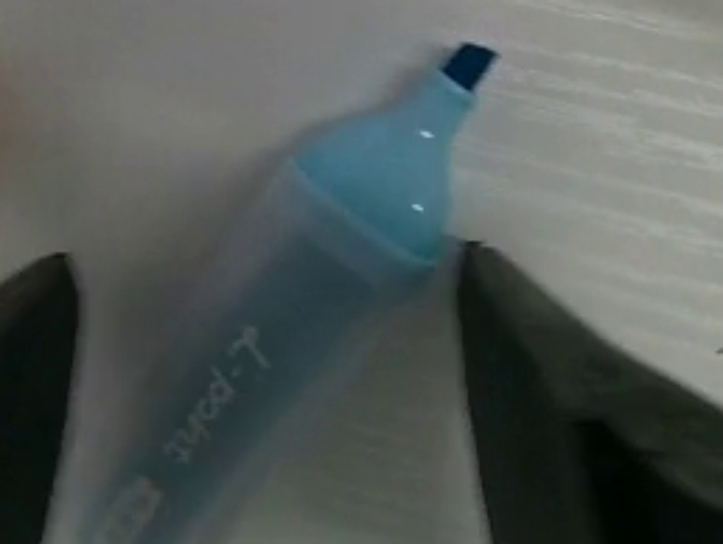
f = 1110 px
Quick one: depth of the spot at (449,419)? The camera's distance to the spot at (449,419) comes out to 6.3 inches.
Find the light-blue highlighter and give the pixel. (259,323)
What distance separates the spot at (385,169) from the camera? From the look of it, the spot at (385,169) is 5.7 inches from the camera.
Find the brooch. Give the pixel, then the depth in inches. The camera can't see the brooch from here.
